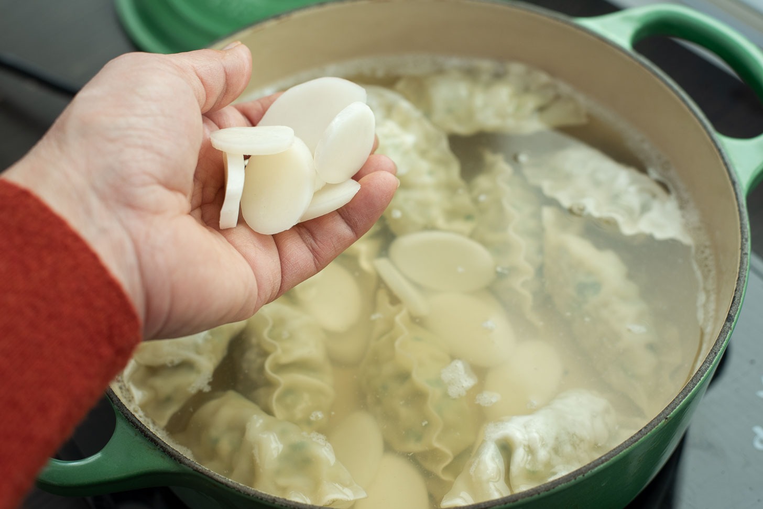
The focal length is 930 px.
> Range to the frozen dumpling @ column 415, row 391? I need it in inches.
It's 14.3 inches away.
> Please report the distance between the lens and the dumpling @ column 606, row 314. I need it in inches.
About 15.0 inches from the camera.
